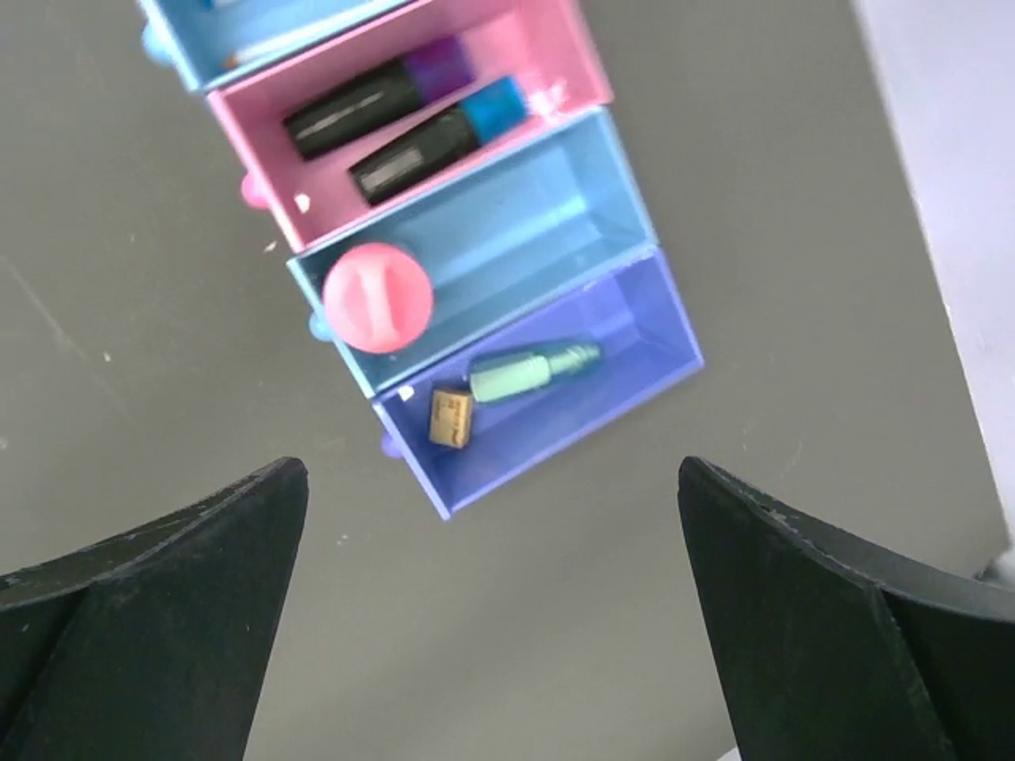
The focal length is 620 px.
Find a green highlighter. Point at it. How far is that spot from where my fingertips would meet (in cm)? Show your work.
Where the fingertips would meet: at (491, 470), depth ≈ 14.9 cm
Green highlighter: at (505, 376), depth ≈ 37.6 cm
Ahead = object depth − fingertip depth = 37.6 − 14.9 = 22.7 cm
Right of the fingertips ≈ 0.2 cm
Down from the fingertips ≈ -2.6 cm
Total distance = √(ahead² + right² + down²) = √(22.7² + 0.2² + (-2.6)²) = 22.8 cm
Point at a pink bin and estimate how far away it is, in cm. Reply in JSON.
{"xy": [533, 40], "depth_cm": 33.7}
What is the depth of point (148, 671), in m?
0.081
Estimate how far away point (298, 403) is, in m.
0.368
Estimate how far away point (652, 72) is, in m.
0.376
